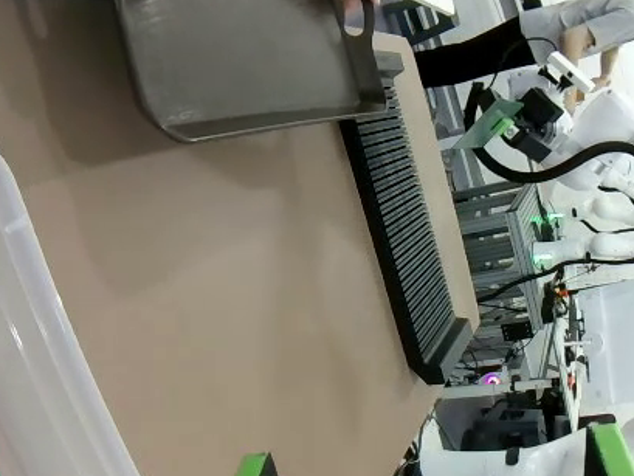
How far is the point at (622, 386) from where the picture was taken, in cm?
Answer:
Around 238.7 centimeters.
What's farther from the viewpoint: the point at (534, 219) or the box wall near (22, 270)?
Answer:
The point at (534, 219).
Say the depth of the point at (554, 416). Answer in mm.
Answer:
Around 2714 millimeters.
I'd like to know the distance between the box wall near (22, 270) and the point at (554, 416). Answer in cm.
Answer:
Around 300.1 centimeters.
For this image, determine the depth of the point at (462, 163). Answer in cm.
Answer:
Around 381.3 centimeters.
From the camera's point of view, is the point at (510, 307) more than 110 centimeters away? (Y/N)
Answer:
Y.
